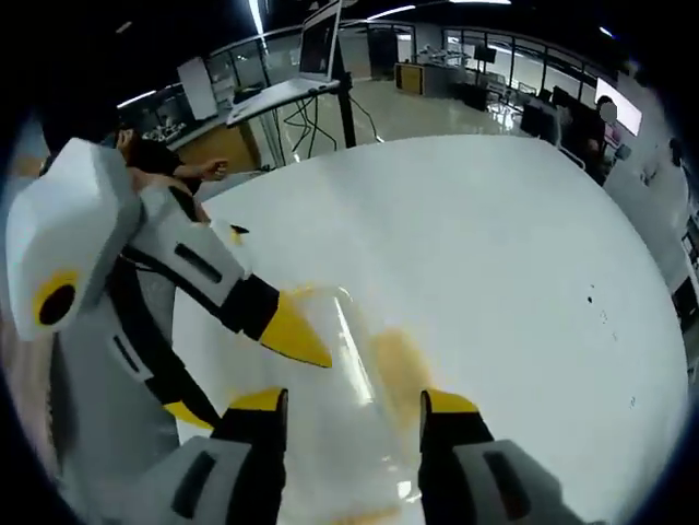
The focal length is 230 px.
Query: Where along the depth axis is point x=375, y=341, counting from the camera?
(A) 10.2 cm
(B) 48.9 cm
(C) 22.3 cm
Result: C
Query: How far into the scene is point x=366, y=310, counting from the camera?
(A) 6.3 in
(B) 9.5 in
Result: B
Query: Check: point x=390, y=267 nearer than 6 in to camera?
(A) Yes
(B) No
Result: B
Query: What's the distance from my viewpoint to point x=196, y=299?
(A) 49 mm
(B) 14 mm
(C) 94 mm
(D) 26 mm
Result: C
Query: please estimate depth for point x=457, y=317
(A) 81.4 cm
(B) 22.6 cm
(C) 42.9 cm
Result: B
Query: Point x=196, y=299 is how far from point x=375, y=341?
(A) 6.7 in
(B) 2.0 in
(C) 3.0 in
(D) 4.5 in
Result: A
